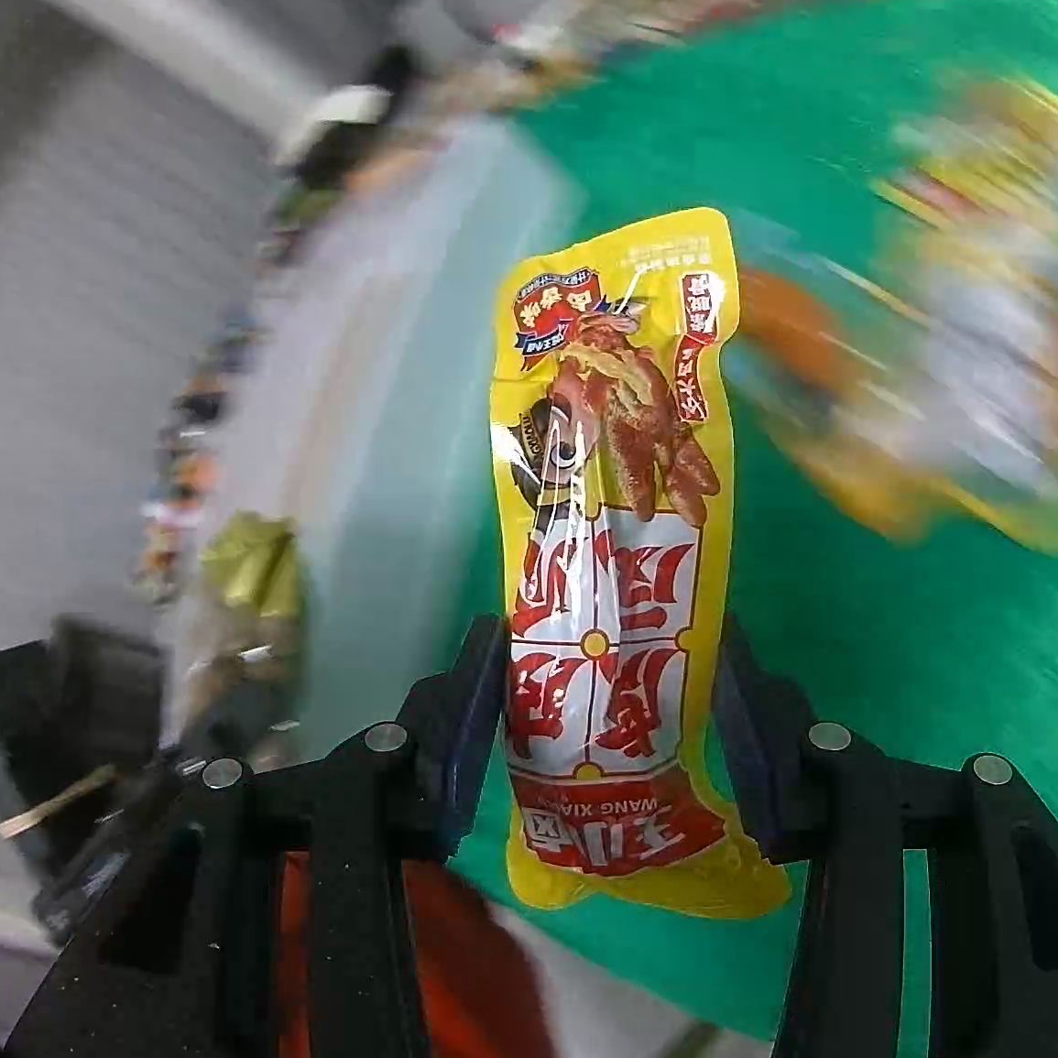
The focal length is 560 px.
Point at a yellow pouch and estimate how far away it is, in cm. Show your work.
Location: (617, 556)
Edges: (505, 583), (728, 564)
Size in the image = sqrt((728 - 505)^2 + (583 - 564)^2) = 224 px
Real size: about 4.3 cm
Depth = focal length * real size / size in the image = 560 * 4.3 / 224 = 10.8 cm
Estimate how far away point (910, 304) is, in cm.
22.7
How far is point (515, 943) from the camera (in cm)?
22.9
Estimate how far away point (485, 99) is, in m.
0.91
